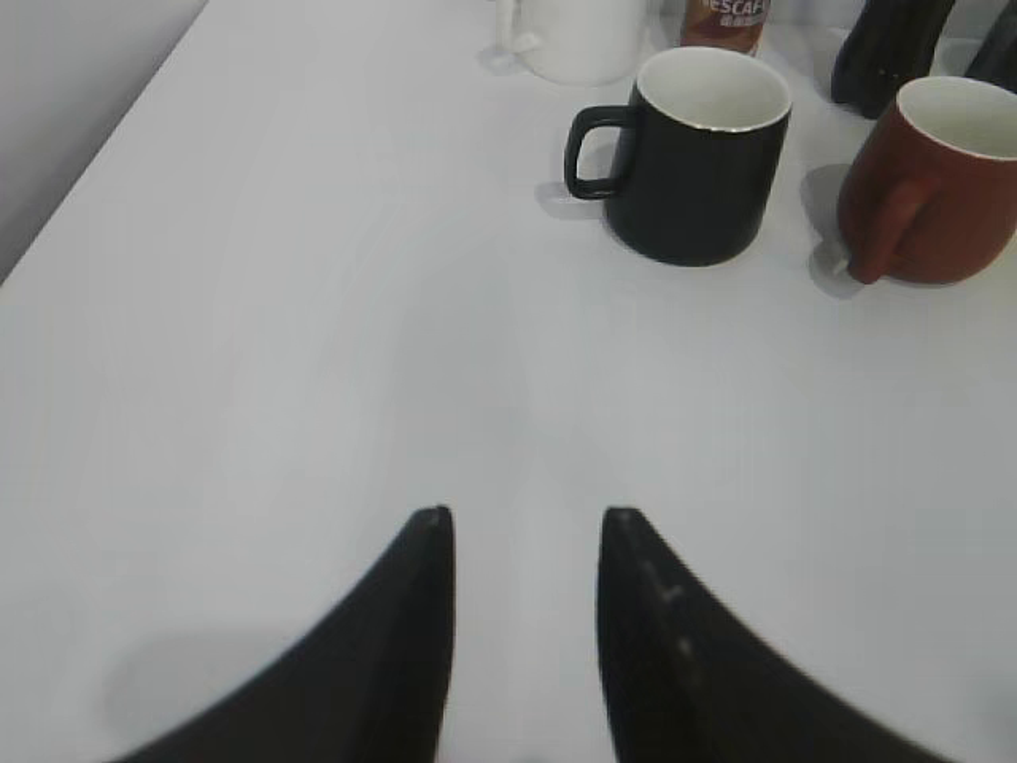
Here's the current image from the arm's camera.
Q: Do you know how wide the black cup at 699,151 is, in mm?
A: 106 mm
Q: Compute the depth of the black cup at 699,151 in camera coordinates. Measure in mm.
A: 372 mm
